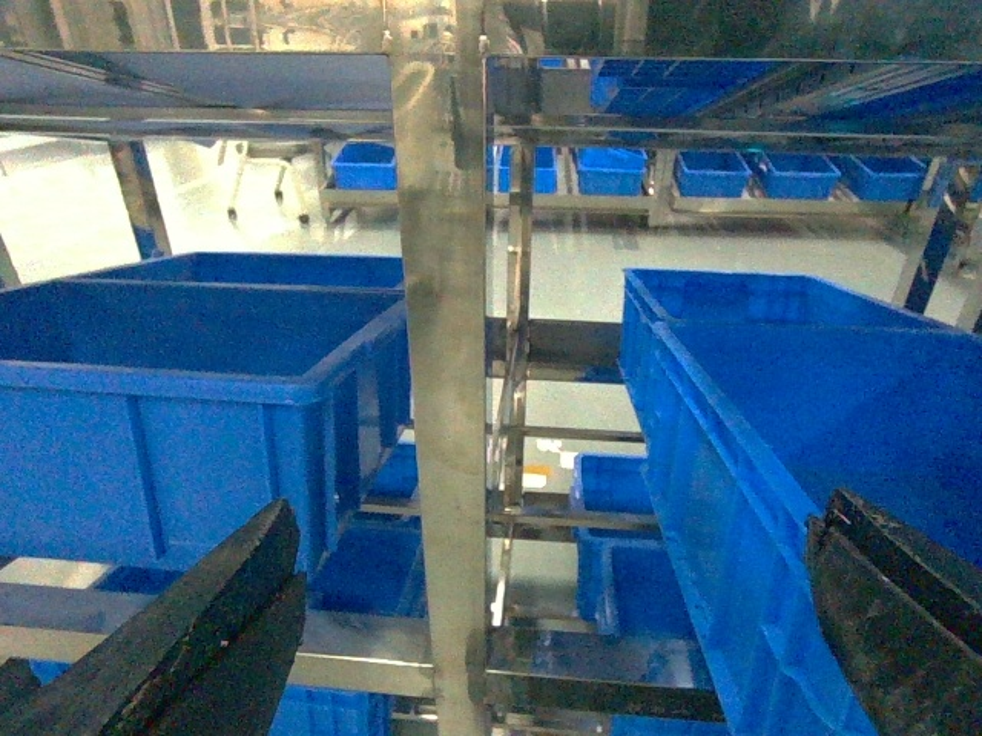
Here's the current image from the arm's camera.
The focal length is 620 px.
**Do you know how far the fingertips are from the blue tray located at (172, 405)?
A. 41 centimeters
B. 79 centimeters**
A

